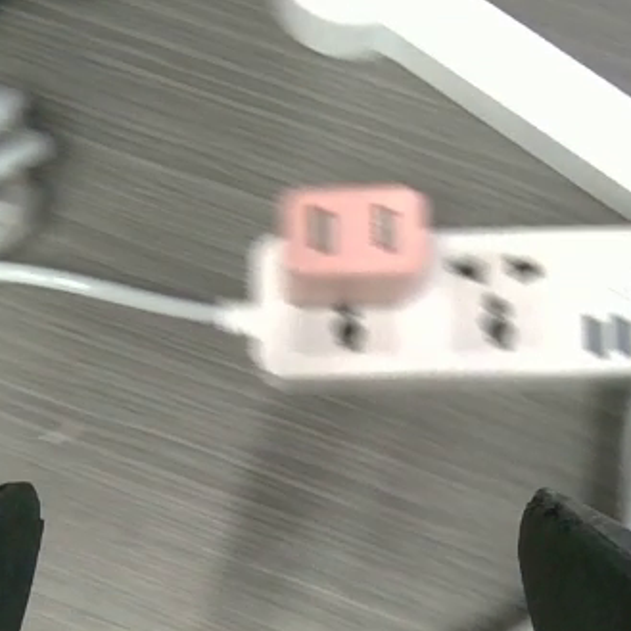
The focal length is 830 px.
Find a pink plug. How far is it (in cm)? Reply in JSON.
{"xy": [357, 246], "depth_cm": 23.4}
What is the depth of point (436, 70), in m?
0.30
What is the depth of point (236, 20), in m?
0.32
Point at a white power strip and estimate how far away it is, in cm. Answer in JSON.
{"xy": [545, 303], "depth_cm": 27.7}
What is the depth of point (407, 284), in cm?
24.8
